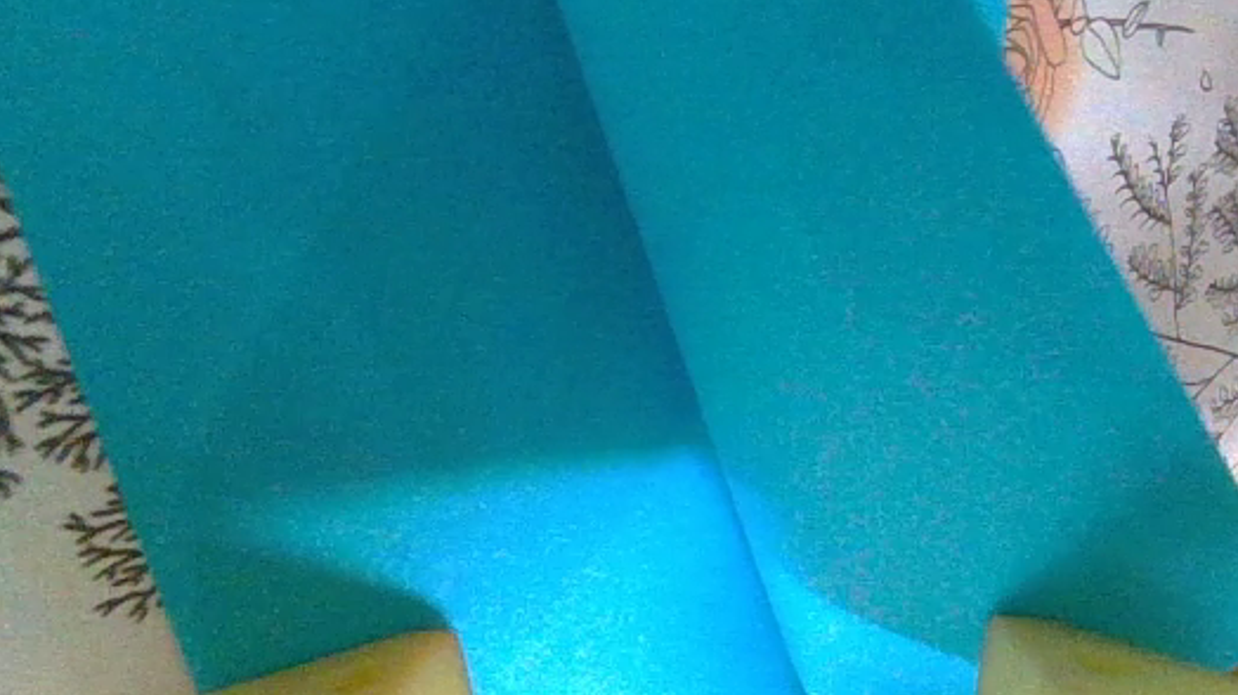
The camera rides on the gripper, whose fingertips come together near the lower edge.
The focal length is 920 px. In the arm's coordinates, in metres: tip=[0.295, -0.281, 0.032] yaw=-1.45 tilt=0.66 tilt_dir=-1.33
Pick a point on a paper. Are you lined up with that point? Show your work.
Paper: at (648, 237)
Where the gripper would land, going straight down: (656, 612)
Error right in the image ~ 0.000 m
Error up in the image ~ 0.043 m
Image right, in the arm's axes = (cos(yaw), sin(yaw)) = (cos(-1.45), sin(-1.45)) = (0.121, -0.993)
Image up, in the arm's axes = (-sin(yaw), cos(yaw)) = (0.993, 0.121)
Move = error right * image right + error up * image up = 0.000 * (0.121, -0.993) + 0.043 * (0.993, 0.121) = (0.043, 0.005) m
New position = tip + move = (0.295, -0.281) + (0.043, 0.005) = (0.338, -0.276) m
Length of the move = sqrt(0.043**2 + 0.005**2) = 0.043 m
Lined up (within 0.02 m)? 0.043 >= 0.02, so no
